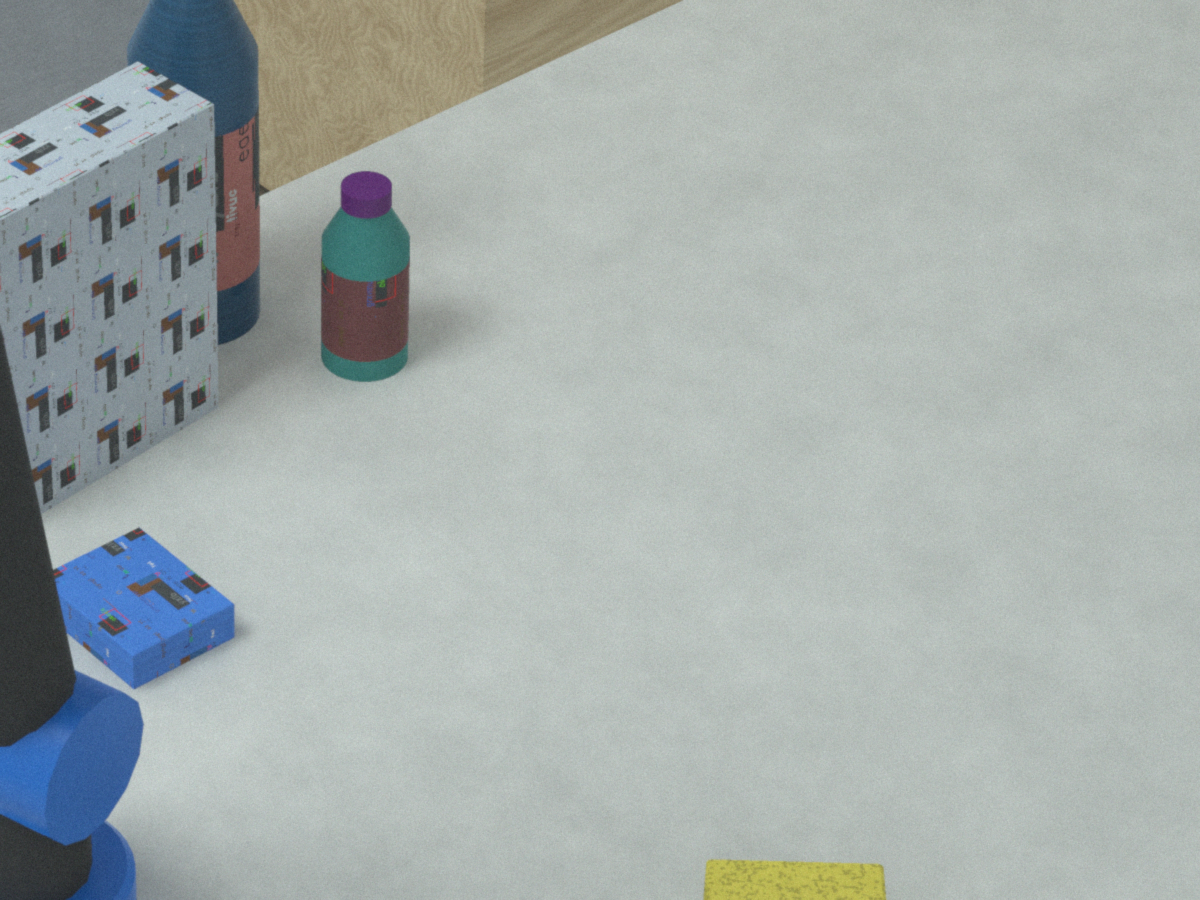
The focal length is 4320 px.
Judging from the image, the bottle located at <365, 283> is about 13 cm long.
The bottle located at <365, 283> has a width of 5 cm.
The estimated distance from the box located at <141, 608> to the bottle located at <365, 283> is 27 cm.
